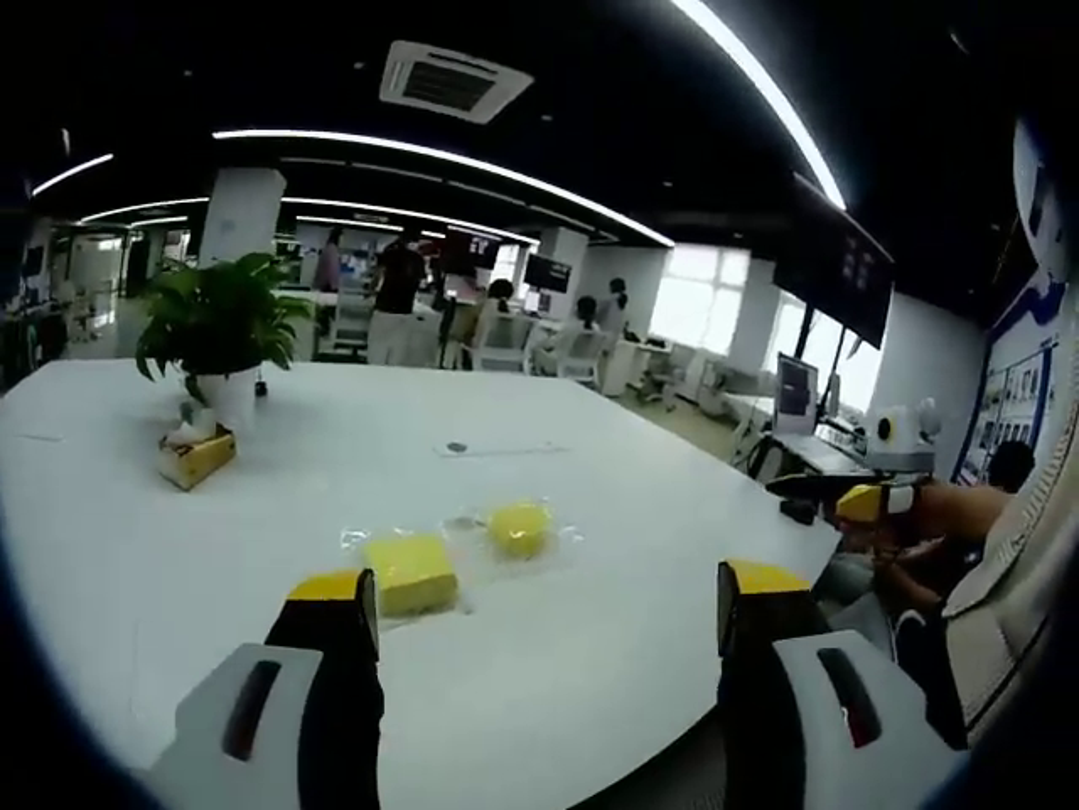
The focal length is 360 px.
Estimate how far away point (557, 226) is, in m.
6.200
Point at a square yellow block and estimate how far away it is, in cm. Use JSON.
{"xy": [413, 572], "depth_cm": 30.6}
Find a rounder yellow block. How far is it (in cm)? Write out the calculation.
Location: (518, 527)
Endpoints: (489, 529), (548, 529)
Size in the image = 548 - 489 = 59 px
True size ≈ 7.5 cm
Depth = focal length * true size / size in the image = 360 * 7.5 / 59 = 45.8 cm
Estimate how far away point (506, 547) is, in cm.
42.3
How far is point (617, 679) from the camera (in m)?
0.267
